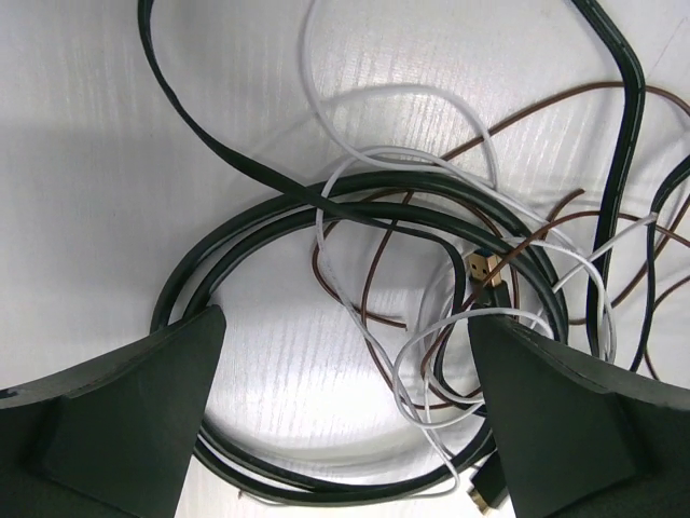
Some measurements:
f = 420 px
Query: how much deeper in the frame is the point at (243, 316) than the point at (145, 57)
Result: About 1.5 in.
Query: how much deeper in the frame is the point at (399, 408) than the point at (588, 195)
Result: About 0.9 in.
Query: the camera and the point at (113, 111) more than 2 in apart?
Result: Yes.
